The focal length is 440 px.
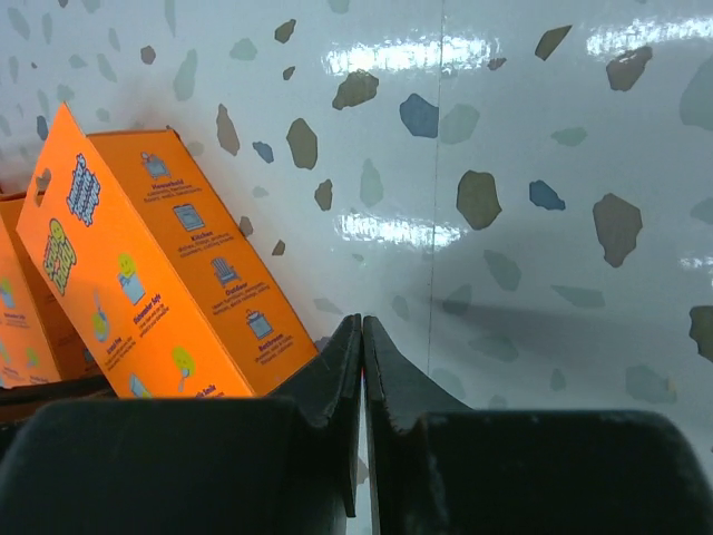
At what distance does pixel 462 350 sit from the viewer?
0.531ft

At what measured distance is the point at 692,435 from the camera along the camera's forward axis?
0.428 feet

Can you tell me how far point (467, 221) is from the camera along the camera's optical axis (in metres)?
0.145

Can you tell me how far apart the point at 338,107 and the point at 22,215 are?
0.177 meters

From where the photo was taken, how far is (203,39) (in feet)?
0.579

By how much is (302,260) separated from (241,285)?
0.092 feet

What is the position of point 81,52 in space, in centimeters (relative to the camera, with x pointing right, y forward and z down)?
(-14.3, 21.8, -11.2)

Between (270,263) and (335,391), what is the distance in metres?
0.123

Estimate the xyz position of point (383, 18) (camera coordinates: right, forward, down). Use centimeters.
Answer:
(0.6, 13.7, -8.1)

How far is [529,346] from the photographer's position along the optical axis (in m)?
0.148

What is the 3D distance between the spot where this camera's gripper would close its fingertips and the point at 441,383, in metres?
0.046

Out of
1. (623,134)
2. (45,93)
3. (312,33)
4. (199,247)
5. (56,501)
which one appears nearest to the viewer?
(56,501)

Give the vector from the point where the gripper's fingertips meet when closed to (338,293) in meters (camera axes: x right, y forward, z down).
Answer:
(-0.010, 0.034, -0.010)

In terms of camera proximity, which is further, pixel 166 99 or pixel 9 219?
pixel 9 219

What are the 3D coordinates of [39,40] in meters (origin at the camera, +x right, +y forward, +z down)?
(-0.175, 0.233, -0.126)

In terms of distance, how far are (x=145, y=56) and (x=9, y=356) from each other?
227 mm

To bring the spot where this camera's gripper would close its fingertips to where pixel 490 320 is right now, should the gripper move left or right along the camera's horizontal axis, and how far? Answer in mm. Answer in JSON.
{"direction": "right", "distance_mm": 45}

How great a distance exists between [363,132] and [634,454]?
5.47 inches

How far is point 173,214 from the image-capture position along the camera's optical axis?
180mm

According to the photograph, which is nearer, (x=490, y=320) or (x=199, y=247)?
(x=490, y=320)

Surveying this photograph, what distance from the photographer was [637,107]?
0.112 m

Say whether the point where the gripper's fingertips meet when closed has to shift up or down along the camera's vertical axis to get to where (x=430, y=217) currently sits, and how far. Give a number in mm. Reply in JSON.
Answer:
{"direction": "up", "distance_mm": 37}

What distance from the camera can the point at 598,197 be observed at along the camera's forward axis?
12.3 centimetres

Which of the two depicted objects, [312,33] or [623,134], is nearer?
[623,134]

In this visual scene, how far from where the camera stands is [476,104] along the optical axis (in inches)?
5.17

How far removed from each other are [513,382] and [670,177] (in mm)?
81

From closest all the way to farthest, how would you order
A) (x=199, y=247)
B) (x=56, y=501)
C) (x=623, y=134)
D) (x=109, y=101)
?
(x=56, y=501) < (x=623, y=134) < (x=199, y=247) < (x=109, y=101)
